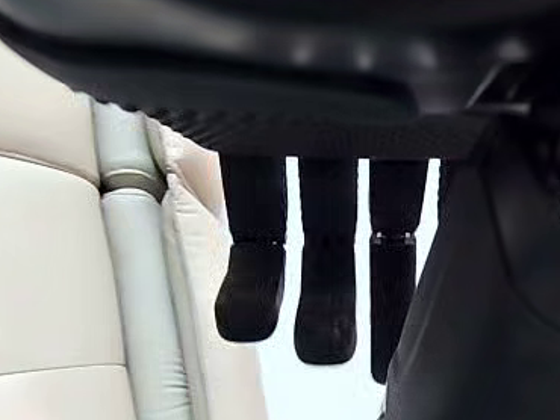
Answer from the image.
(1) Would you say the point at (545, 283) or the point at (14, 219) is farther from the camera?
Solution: That's the point at (14, 219).
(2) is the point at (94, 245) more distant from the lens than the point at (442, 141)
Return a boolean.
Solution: True
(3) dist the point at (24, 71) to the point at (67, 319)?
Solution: About 245 mm apart.
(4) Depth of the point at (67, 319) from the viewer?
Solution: I'd estimate 429 mm.
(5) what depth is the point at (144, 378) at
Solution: That's 439 mm.
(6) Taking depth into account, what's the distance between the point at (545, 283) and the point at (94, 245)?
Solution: That's roughly 487 mm.
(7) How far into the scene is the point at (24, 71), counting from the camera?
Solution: 509 mm, roughly.
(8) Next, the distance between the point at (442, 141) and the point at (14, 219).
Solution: Just about 449 mm.
